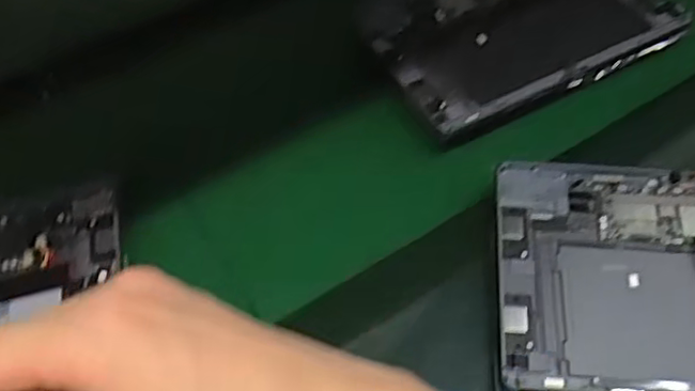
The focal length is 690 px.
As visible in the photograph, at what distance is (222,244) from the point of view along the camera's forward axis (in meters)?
0.513

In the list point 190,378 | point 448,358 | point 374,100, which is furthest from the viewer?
point 374,100

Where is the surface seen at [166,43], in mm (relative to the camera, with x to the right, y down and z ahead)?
(-165, -139, 636)

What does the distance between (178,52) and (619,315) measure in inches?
17.21

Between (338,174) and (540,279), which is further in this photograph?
(338,174)

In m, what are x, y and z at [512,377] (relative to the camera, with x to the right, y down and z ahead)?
(0.101, 0.111, 0.415)

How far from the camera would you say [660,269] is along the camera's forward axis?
45.7cm

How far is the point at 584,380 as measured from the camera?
41.7 centimetres

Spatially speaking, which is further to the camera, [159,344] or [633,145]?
[633,145]

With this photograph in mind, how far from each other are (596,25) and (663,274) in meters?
0.244

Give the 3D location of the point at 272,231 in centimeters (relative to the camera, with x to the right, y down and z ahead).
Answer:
(-5.6, 2.7, 52.0)

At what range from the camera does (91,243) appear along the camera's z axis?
0.490 m

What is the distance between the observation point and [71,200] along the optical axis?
0.513 meters

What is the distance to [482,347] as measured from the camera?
0.429 m

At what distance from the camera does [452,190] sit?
51.1cm

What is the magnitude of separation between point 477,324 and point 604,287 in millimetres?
92

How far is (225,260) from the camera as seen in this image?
1.653 ft

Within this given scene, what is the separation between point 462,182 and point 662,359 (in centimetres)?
18.3

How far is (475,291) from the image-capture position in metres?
0.451

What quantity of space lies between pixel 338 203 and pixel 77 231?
188 millimetres

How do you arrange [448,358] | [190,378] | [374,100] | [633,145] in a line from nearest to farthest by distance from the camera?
[190,378] < [448,358] < [633,145] < [374,100]

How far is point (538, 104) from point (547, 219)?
12.3 cm

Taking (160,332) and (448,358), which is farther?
(448,358)
